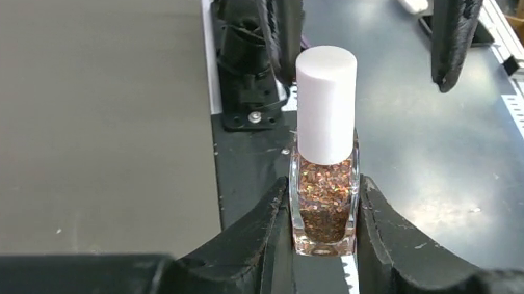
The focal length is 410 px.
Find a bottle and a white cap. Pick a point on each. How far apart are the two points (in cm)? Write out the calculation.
Bottle: pixel (324, 152), depth ≈ 11.4 cm
White cap: pixel (324, 67), depth ≈ 10.0 cm
Difference across the image ≈ 2.2 cm
Depth difference = 11.4 − 10.0 = 1.4 cm
Straight-line distance = √(difference across the image² + depth difference²) = √(2.2² + 1.4²) = 2.6 cm
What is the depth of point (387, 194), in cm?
47.5
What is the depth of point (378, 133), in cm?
52.4
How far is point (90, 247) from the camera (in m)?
0.338
